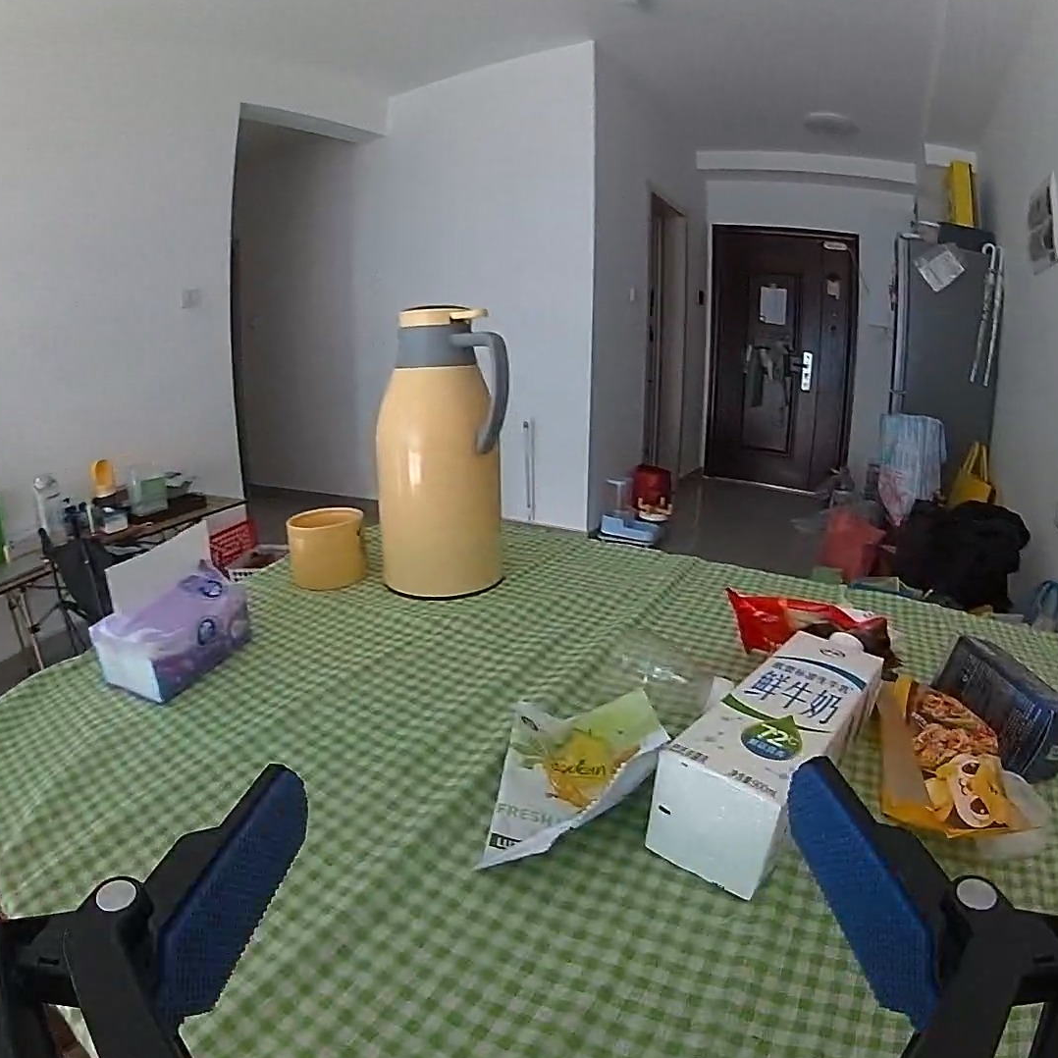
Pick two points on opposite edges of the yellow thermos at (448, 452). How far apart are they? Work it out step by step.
Real span ~ 13.3 cm
Edge pixels: (376, 450), (499, 454)
Span in the image = sqrt((499 - 376)**2 + (454 - 450)**2) = 123 px
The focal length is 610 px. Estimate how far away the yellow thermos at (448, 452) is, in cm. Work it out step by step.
Distance = focal length * real span / span in the image = 610 * 13.3 / 123 = 66.0 cm
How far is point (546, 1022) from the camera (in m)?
0.224
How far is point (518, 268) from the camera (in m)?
2.748
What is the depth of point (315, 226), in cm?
318.9
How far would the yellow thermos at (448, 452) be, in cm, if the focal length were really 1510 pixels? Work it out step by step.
Distance = focal length * real span / span in the image = 1510 * 13.3 / 123 = 163.3 cm
